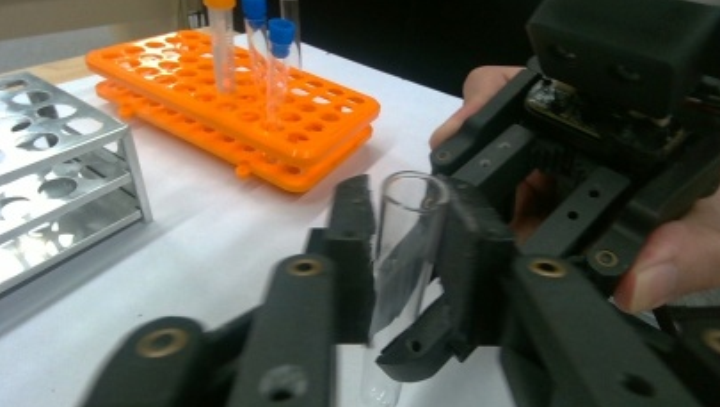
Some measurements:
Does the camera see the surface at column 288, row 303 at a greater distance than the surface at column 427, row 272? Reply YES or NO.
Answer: NO.
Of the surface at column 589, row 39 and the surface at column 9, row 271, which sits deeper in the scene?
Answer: surface at column 9, row 271
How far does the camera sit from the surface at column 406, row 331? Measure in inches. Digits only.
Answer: 4.0
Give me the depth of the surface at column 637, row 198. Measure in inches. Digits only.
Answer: 4.2
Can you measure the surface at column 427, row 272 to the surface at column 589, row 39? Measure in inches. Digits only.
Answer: 3.2
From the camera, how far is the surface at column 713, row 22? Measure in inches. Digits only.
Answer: 3.5
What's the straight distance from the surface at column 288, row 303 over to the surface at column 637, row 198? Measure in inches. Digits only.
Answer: 4.0
